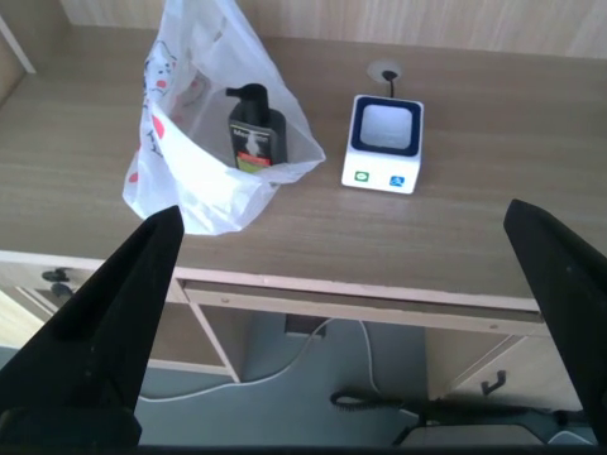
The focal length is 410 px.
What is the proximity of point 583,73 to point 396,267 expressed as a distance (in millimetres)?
514

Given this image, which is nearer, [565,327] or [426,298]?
[565,327]

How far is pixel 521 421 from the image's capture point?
1.07 m

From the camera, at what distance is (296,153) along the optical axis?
551mm

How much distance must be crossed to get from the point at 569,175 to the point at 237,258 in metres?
0.46

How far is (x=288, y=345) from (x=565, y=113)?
819 mm

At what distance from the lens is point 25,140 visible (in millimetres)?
586

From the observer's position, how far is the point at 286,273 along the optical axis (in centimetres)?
47.7

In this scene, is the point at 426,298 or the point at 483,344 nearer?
the point at 426,298

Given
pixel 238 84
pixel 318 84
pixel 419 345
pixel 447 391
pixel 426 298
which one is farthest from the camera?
pixel 419 345

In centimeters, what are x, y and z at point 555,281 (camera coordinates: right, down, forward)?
(6.2, 1.3, 10.3)

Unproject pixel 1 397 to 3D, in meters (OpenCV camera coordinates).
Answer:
(-0.050, 0.028, 0.068)

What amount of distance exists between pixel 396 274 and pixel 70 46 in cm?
66.4

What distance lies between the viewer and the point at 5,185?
541mm

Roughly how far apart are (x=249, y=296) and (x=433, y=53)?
508mm

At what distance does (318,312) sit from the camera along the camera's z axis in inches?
23.37

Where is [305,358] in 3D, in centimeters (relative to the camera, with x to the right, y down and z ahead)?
(0.5, 34.9, 110.8)

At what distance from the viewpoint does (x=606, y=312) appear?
8.5cm

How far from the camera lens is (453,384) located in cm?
85.8

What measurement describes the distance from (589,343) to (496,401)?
0.99 m

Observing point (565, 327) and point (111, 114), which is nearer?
point (565, 327)

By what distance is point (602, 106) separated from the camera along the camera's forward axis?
653 millimetres

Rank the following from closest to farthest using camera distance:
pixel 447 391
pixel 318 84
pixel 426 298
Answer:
pixel 426 298
pixel 318 84
pixel 447 391
